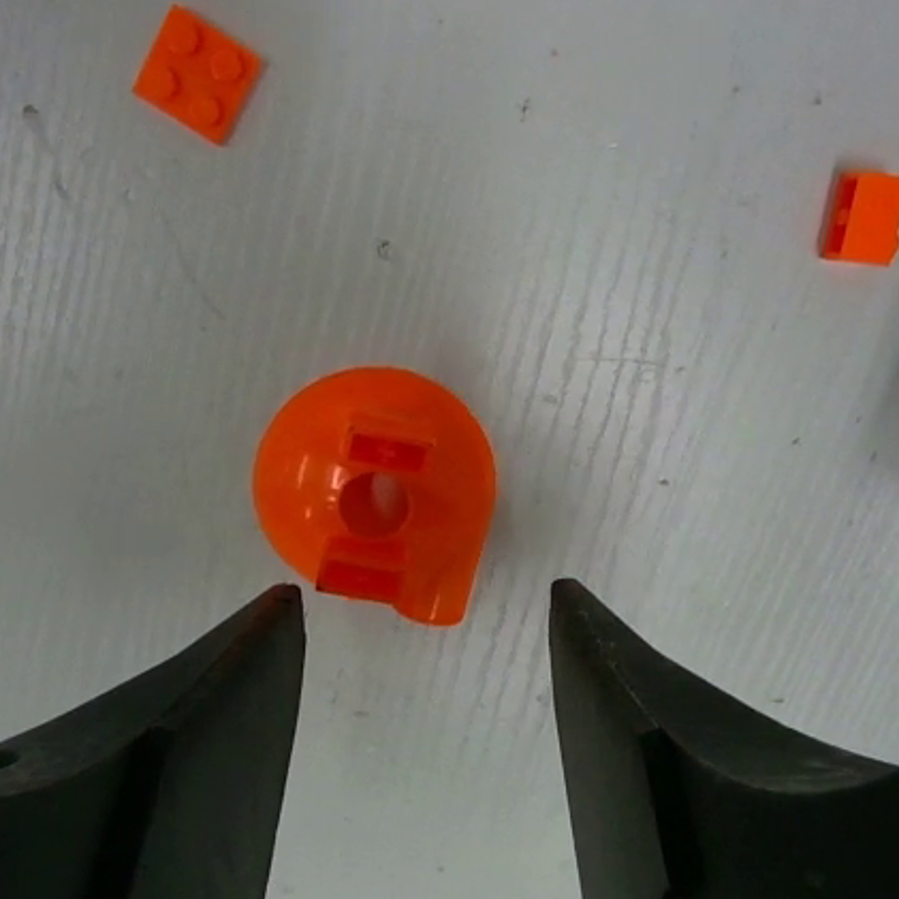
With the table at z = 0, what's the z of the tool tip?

Roughly 2.5 cm

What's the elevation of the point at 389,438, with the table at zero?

Roughly 1.7 cm

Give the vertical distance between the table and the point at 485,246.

Roughly 0.0 cm

